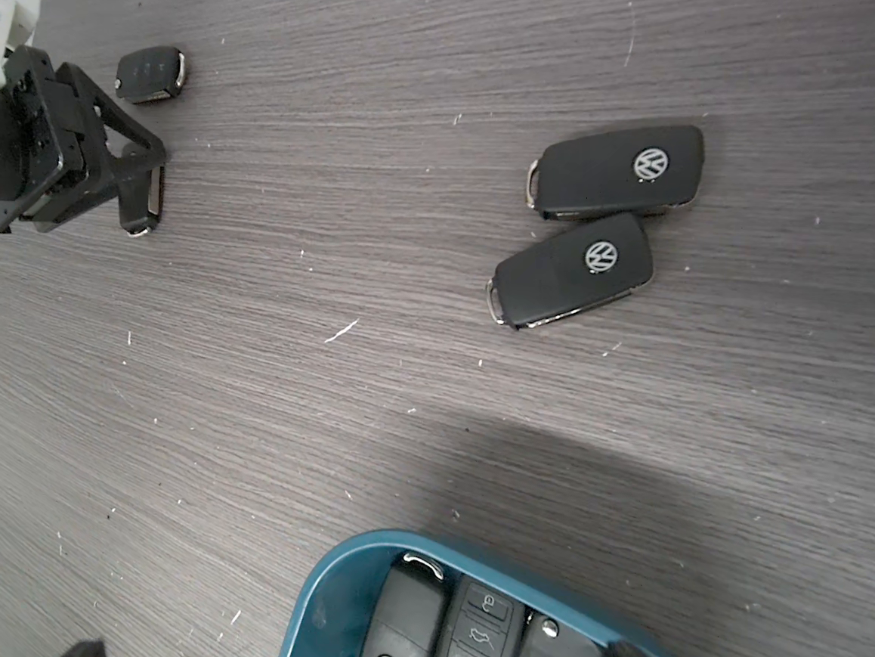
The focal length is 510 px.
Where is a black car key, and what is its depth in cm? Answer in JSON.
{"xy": [589, 266], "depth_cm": 21.9}
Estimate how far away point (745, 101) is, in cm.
21.1
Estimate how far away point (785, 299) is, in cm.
19.8
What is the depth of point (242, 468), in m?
0.33
